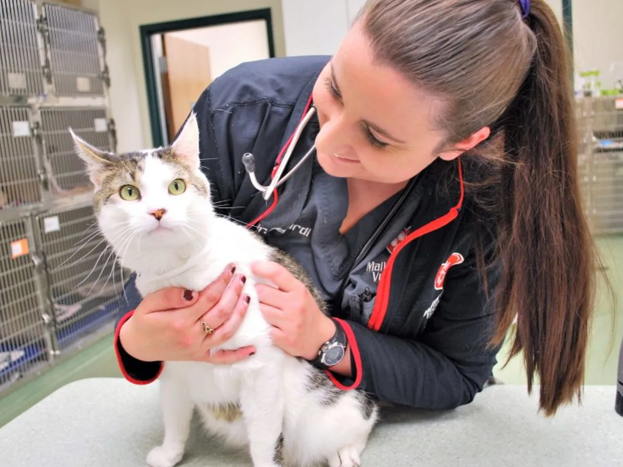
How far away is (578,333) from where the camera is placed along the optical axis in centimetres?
94

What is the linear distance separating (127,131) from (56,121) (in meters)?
1.08

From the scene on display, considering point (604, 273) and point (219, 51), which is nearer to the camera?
point (604, 273)

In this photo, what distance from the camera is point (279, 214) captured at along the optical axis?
1017mm

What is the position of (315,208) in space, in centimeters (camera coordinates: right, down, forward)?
(1, -5, 100)

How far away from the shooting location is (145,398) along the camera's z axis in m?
1.21

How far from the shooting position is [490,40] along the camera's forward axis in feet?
2.41

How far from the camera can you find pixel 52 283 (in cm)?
293

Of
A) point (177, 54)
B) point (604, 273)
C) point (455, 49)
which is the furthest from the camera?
point (177, 54)

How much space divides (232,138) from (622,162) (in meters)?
4.33

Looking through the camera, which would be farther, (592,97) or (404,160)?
(592,97)

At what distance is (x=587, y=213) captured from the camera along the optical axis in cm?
98

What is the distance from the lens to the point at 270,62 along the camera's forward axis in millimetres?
1091

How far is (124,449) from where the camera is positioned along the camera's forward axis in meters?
1.03

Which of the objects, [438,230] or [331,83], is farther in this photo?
[438,230]

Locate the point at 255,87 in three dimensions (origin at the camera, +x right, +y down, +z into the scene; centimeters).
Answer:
(-11, -28, 104)

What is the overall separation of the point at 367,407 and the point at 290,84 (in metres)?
0.63

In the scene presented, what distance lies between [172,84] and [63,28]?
1.47 m

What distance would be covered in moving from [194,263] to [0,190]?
2.26 meters

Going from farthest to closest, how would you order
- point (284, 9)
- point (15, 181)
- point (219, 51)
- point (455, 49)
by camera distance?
point (219, 51), point (284, 9), point (15, 181), point (455, 49)

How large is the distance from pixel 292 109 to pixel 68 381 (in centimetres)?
224

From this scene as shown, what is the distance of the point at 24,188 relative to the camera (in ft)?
9.19

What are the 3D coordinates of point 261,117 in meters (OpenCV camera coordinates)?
(-0.09, -0.22, 1.03)
